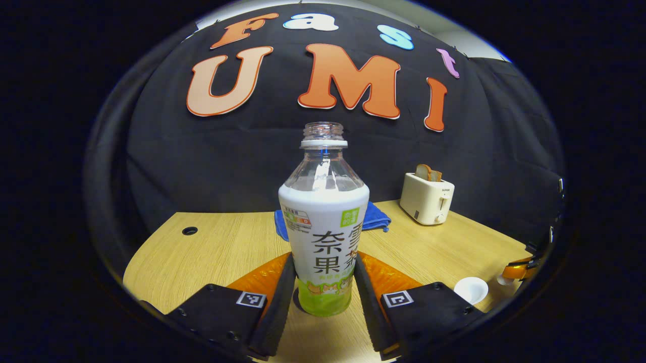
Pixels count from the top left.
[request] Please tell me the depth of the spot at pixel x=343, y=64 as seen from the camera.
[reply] 38.6 centimeters
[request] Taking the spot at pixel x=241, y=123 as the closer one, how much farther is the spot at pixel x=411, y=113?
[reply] 11.3 centimeters
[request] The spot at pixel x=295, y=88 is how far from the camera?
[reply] 39.8 centimeters
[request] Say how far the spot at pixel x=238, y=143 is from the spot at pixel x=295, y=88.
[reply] 25.3 centimeters
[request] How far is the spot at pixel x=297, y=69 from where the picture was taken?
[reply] 36.9 centimeters
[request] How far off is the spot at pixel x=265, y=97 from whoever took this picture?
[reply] 38.8 centimeters
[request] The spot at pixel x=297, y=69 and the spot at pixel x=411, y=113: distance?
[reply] 46.0 centimeters
